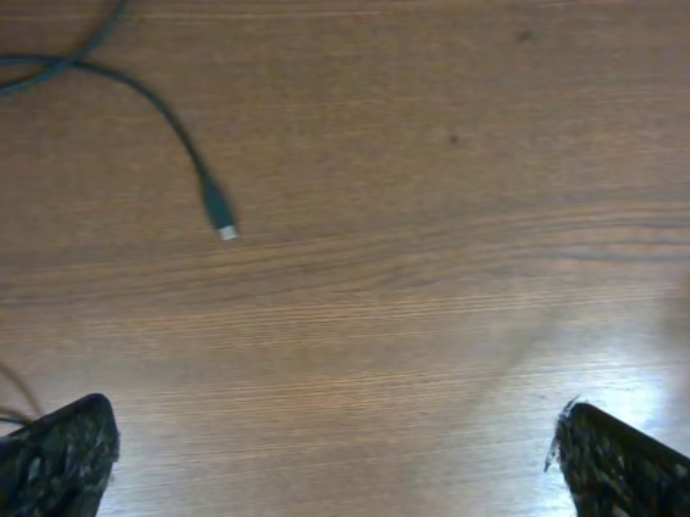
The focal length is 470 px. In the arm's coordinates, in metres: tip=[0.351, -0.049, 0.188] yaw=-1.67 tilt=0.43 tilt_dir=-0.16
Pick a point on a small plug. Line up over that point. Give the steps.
Small plug: pixel (224, 230)
Where the gripper would land: (338, 303)
Error right in the picture ~ -0.071 m
Error up in the picture ~ 0.045 m
Picture right, in the arm's axes = (cos(yaw), sin(yaw)) = (cos(-1.67), sin(-1.67)) = (-0.099, -0.995)
Picture up, in the arm's axes = (-sin(yaw), cos(yaw)) = (0.995, -0.099)
Move = error right * picture right + error up * picture up = -0.071 * (-0.099, -0.995) + 0.045 * (0.995, -0.099) = (0.052, 0.066) m
New position = tip + move = (0.351, -0.049) + (0.052, 0.066) = (0.403, 0.017) m
Distance to move = sqrt(0.052**2 + 0.066**2) = 0.084 m
Lined up before moving (within 0.02 m)? 0.084 >= 0.02, so no
